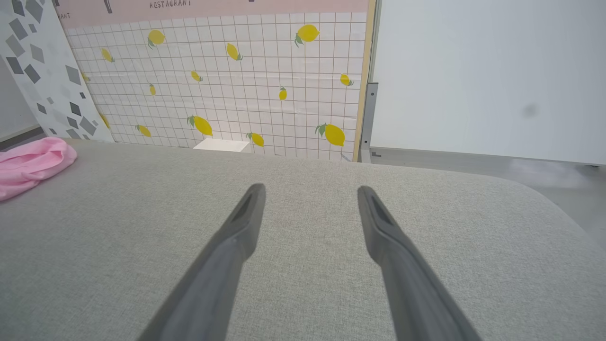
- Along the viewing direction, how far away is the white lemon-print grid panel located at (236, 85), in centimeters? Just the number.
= 90.7
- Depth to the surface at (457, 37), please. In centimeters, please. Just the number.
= 79.0
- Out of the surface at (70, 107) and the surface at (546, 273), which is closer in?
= surface at (546, 273)
